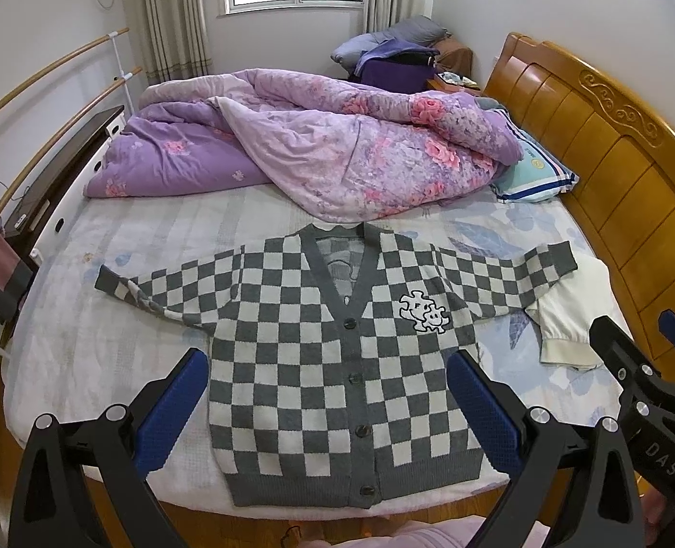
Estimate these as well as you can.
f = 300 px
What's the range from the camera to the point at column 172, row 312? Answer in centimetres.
~58.7 centimetres.
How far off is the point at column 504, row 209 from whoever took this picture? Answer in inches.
~35.1 inches.
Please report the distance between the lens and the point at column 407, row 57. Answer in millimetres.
~1621 millimetres.
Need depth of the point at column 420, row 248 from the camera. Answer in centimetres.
~76.7 centimetres.
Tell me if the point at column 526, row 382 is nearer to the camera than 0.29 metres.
Nope.
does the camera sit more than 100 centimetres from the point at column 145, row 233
Nope.
